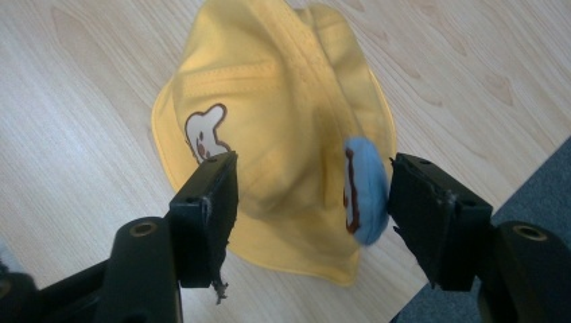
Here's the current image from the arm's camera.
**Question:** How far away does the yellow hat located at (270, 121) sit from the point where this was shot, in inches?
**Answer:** 5.9 in

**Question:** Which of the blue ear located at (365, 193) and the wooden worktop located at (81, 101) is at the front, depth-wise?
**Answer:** The blue ear

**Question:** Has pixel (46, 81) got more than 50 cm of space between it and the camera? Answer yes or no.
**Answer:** No

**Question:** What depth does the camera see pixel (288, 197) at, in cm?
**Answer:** 14.5 cm

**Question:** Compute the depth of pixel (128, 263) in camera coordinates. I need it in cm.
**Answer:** 5.7 cm

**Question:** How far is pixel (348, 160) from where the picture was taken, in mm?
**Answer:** 109 mm

